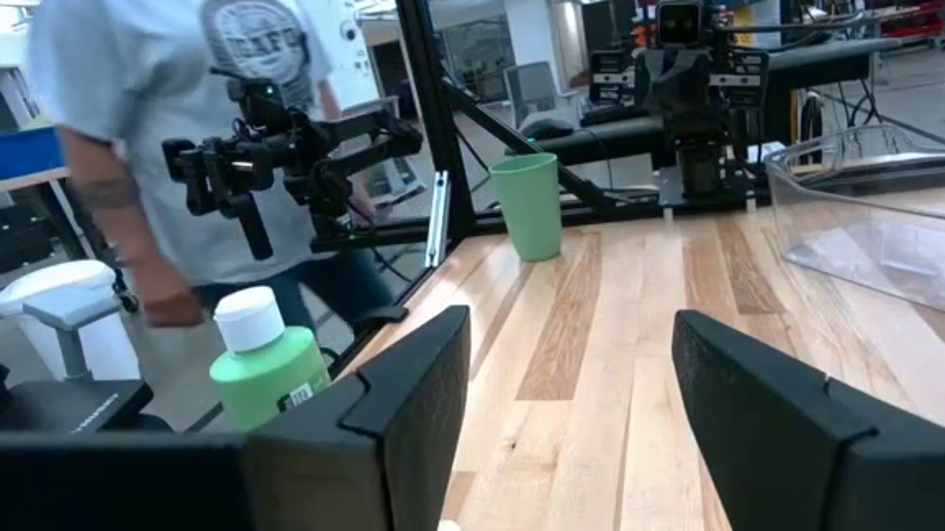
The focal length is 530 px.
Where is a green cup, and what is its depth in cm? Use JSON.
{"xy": [521, 176], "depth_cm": 63.4}
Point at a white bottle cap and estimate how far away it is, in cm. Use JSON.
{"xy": [249, 318], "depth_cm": 24.6}
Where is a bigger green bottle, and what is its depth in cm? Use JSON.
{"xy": [271, 372], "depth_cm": 24.6}
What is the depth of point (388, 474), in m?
0.062
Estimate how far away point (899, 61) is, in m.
5.364
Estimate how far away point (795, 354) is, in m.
0.399
